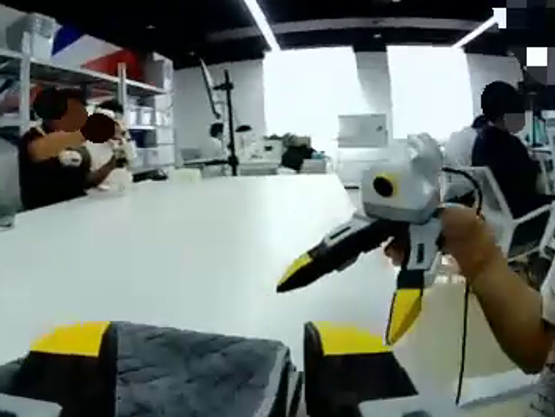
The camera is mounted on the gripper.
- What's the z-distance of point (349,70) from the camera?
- 5.55m
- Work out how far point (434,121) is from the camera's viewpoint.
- 5.28m
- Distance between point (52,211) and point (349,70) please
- 5.60m
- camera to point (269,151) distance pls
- 3.75m
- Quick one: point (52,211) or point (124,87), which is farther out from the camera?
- Point (124,87)
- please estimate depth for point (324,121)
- 5.76m
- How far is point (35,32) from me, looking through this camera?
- 2.00m
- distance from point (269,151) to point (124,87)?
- 1.86m
